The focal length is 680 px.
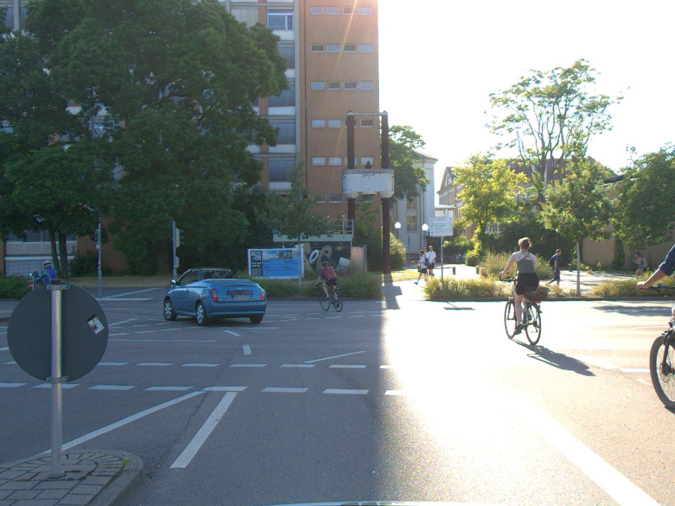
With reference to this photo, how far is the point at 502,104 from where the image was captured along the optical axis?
6051cm

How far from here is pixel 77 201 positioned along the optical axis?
38.4 meters

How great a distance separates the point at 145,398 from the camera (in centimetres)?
726

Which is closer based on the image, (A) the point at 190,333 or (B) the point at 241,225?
(A) the point at 190,333

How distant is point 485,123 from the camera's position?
57272 mm

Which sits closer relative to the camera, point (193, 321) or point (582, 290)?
point (193, 321)

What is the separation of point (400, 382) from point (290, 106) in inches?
2482

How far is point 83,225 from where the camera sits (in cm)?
3979

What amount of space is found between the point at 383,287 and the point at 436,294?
6.17 metres

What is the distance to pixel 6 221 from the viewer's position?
139ft

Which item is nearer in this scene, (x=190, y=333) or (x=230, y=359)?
(x=230, y=359)

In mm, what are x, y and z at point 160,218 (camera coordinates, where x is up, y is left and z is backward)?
(1909, 10236, -39736)

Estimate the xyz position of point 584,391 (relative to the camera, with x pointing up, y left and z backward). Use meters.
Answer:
(-1.41, -2.65, -7.24)

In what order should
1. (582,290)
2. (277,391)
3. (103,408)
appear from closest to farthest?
(103,408)
(277,391)
(582,290)

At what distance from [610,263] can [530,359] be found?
129 feet

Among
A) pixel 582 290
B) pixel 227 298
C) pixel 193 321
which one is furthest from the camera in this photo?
pixel 582 290

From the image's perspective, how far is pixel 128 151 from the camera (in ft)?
132

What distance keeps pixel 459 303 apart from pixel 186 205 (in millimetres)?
23371

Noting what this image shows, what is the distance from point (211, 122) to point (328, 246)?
37.1 feet

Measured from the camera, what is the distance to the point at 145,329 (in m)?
15.9

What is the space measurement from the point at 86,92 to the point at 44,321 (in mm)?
38350

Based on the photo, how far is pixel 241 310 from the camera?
16356mm

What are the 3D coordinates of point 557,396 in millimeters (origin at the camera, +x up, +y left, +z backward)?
(-1406, -2258, -6938)
